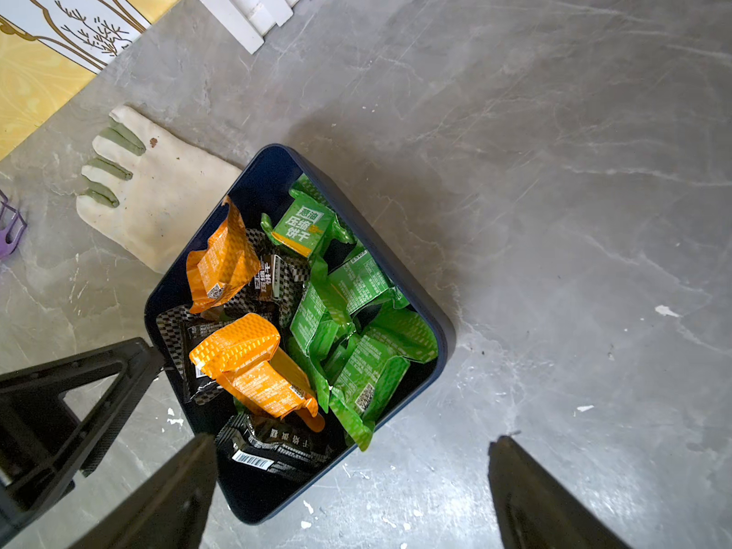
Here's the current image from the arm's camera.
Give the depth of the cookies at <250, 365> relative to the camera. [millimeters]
It's 199 millimeters away.
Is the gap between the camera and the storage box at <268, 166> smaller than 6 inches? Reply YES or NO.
NO
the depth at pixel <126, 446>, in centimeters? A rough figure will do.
About 33 centimeters.
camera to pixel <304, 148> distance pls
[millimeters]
279 millimeters from the camera.
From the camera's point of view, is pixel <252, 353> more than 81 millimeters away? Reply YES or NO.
YES
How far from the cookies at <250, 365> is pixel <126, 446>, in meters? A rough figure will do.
Best guess: 0.27 meters.
